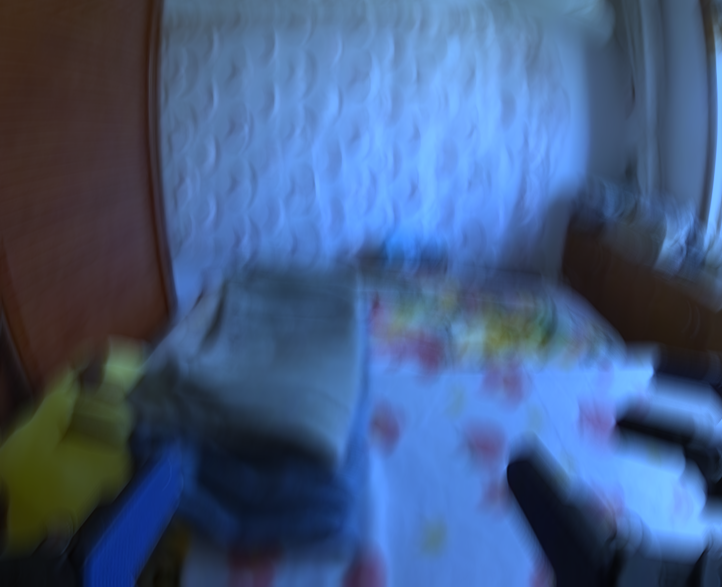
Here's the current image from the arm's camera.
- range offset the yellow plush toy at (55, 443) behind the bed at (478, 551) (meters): 0.096
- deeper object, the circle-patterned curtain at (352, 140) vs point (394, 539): circle-patterned curtain at (352, 140)
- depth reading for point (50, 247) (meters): 0.505
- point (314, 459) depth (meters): 0.191
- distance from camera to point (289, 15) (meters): 1.419
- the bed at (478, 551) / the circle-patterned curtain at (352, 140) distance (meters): 1.687
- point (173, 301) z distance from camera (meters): 1.056
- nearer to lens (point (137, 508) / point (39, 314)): point (137, 508)
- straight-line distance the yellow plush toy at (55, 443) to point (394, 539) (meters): 0.355
